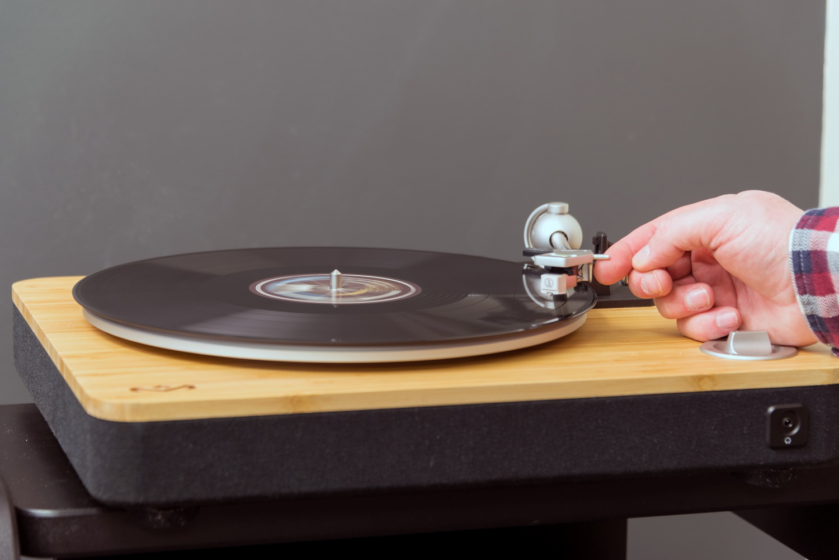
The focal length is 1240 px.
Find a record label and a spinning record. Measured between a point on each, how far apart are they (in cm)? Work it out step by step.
Record label: at (333, 291), depth: about 74.6 cm
Spinning record: at (329, 306), depth: about 68.7 cm
Offset across the image: about 0.8 cm
Depth offset = 74.6 - 68.7 = 5.9 cm
Straight-line distance = sqrt(offset across the image^2 + depth offset^2) = sqrt(0.8^2 + 5.9^2) = 6.0 cm
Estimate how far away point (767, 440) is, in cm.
62.5
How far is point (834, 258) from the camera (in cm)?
64.4
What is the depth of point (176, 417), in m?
0.563
